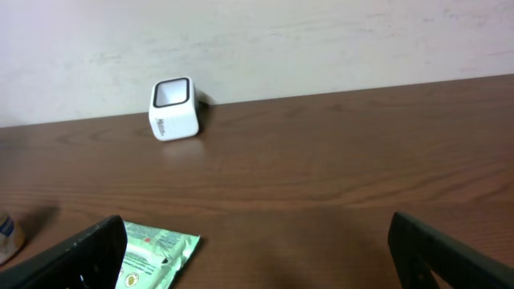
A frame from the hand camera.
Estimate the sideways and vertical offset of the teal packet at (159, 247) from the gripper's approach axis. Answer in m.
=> 0.096m left; 0.131m down
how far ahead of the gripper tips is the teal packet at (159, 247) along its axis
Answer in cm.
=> 12.0cm
